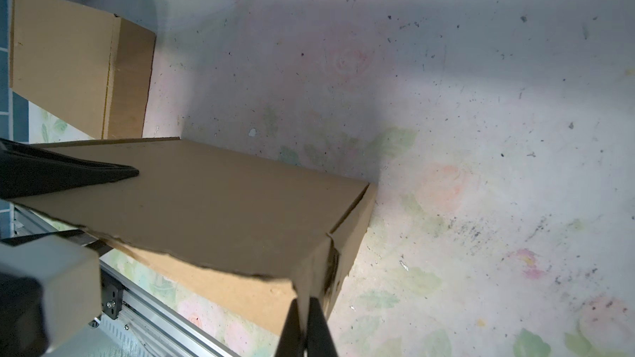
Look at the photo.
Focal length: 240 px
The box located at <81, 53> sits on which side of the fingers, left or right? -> left
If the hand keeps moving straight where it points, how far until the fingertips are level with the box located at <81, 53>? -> 0.316 metres
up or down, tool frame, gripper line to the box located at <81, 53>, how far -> 0.079 metres up
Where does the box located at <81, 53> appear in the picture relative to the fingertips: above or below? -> above
